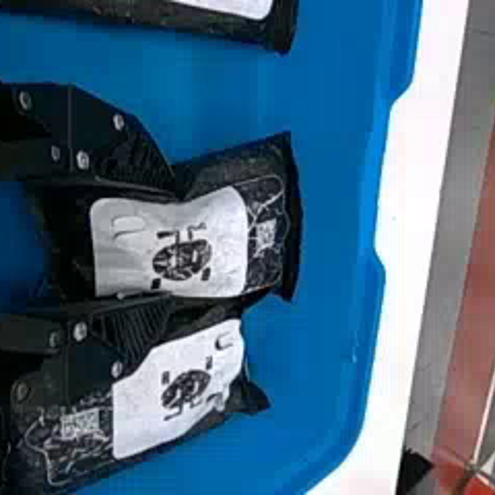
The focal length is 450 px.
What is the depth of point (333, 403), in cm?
25.2
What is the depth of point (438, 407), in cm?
266.1
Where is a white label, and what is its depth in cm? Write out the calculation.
Pixel: (166, 397)
Edge pixels: (114, 413), (242, 363)
Size in the image = sqrt((242 - 114)^2 + (413 - 363)^2) = 137 px
True size: about 6.7 cm
Distance from the camera = focal length * true size / size in the image = 450 * 6.7 / 137 = 22.0 cm
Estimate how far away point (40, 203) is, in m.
0.17
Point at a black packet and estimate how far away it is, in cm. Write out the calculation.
Pixel: (199, 242)
Edge pixels: (50, 252), (301, 214)
Size in the image = sqrt((301 - 50)^2 + (252 - 214)^2) = 254 px
True size: about 11.1 cm
Distance from the camera = focal length * true size / size in the image = 450 * 11.1 / 254 = 19.7 cm
